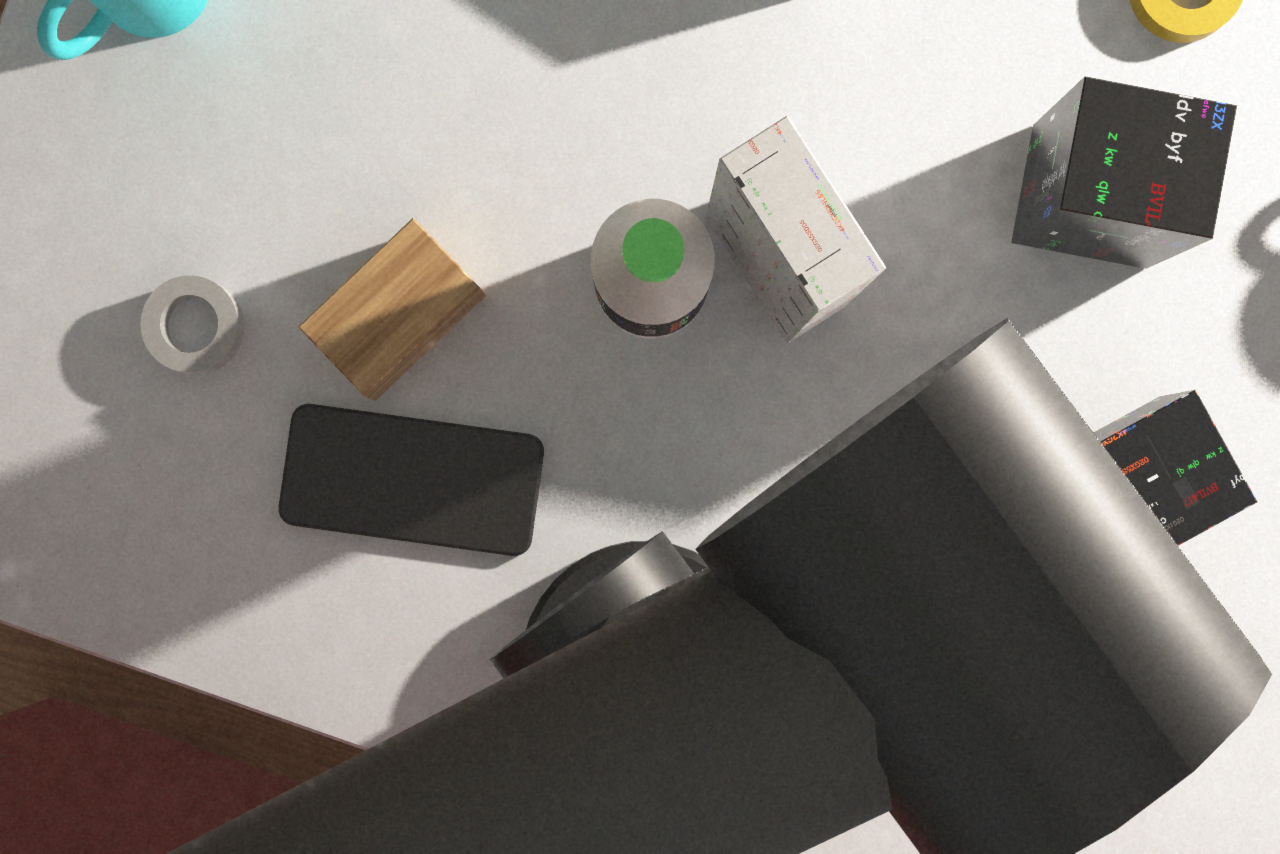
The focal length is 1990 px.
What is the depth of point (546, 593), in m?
1.079
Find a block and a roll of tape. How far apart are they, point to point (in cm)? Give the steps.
Block: pixel (392, 310), depth ≈ 106.9 cm
Roll of tape: pixel (162, 313), depth ≈ 109.9 cm
Difference across the image ≈ 13.0 cm
Depth difference = 109.9 - 106.9 = 3.0 cm
Total distance = √(difference across the image² + depth difference²) = √(13.0² + 3.0²) = 13.3 cm
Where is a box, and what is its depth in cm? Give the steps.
Pixel: (789, 230)
Edges: (735, 148), (839, 309)
Size in pixels = √((839 - 735)² + (309 - 148)²) = 192 px
Real size ≈ 9.0 cm
Distance from the camera = focal length · real size / size in pixels = 1990 · 9.0 / 192 = 93.3 cm
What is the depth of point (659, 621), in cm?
52.6
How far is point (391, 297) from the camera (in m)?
1.069
